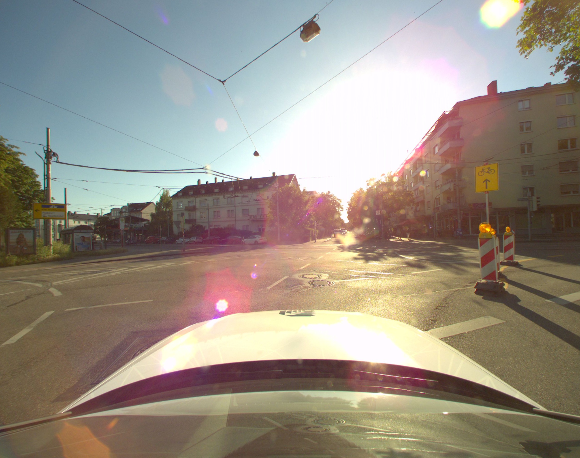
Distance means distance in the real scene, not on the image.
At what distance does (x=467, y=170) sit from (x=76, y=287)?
37.7m

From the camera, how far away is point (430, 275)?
22.8 feet

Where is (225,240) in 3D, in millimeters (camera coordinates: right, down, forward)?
(-11821, 2174, 37580)

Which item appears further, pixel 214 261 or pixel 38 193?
pixel 38 193

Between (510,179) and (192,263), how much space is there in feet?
122

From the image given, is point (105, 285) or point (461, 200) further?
point (461, 200)

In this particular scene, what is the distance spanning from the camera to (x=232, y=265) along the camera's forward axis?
31.5 feet

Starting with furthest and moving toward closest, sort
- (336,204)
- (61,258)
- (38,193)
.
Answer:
1. (336,204)
2. (38,193)
3. (61,258)

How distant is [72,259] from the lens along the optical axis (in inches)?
693

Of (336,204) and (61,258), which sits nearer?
(61,258)

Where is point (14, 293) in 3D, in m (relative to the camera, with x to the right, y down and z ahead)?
(-7.47, 1.72, 5.79)

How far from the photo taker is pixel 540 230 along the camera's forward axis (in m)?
26.7

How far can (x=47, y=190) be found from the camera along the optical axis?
104ft

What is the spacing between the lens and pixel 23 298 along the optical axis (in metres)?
5.22

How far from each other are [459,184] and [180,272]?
31.3m

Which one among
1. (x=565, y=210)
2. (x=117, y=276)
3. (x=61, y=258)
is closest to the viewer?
(x=117, y=276)

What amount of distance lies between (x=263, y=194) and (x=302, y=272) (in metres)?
51.2

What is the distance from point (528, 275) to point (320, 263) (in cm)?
661

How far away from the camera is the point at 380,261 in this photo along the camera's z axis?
32.8ft

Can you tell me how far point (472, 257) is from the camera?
1023 cm

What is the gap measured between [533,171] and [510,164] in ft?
8.51

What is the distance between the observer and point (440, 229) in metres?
31.4

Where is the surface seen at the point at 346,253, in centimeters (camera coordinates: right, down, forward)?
(344, 163, 1424)
